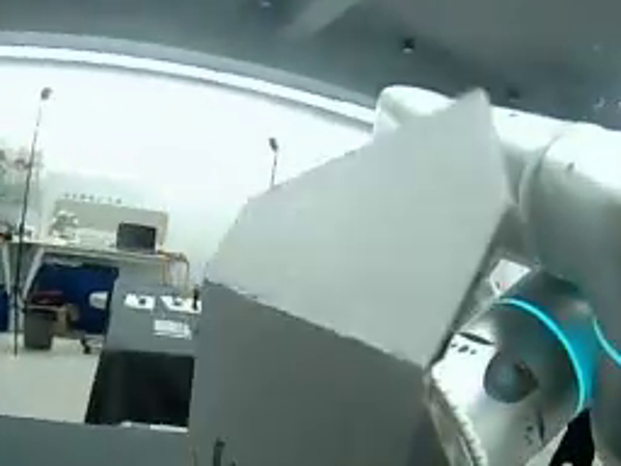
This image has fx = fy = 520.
The surface at (197, 98) — depth? Round it. Don't use digits.
Answer: four hundred sixty-nine centimetres
Which is farther away in this picture, the surface at (187, 374) or the surface at (52, 192)?
Answer: the surface at (52, 192)
Quick one: depth of the surface at (328, 112)? Round it. Don't use digits.
Answer: five hundred twenty-seven centimetres
Estimate depth: the surface at (520, 447). Round it. Don't use digits.
Answer: twenty-seven centimetres
what depth is the surface at (425, 78) at
Round it. Don't use digits.
Answer: five hundred twenty-three centimetres
I want to know how far the surface at (551, 98) is from the camera. Round it. Don't use digits.
Answer: five hundred eleven centimetres
